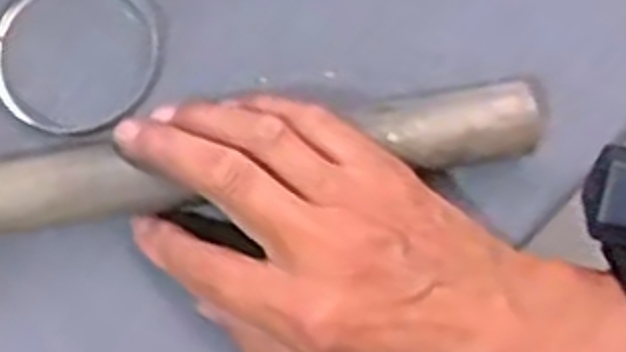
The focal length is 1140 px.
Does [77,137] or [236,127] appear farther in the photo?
[77,137]

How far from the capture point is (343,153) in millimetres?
422

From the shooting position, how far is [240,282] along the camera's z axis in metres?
0.41

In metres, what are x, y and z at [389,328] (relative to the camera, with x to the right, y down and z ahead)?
(0.026, 0.053, 0.406)

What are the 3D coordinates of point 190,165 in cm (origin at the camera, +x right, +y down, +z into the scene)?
(-4.4, -0.4, 40.4)

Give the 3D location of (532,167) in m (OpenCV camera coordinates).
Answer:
(0.087, -0.004, 0.469)

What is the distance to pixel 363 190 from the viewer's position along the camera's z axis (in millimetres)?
420

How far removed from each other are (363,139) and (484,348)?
86 mm

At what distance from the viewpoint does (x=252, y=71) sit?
0.48 m

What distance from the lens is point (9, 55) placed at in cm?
47.5

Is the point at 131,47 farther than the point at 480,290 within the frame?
Yes

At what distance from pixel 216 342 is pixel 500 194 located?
0.424ft

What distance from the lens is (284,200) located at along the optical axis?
40.7 centimetres

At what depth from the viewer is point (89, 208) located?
433mm

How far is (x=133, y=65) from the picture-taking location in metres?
0.48

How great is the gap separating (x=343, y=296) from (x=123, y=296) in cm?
10.3

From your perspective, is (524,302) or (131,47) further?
(131,47)

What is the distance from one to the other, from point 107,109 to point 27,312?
0.09 meters

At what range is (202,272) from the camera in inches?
16.56

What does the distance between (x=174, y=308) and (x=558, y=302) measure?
145 mm

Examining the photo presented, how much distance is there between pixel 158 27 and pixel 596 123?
18.5cm
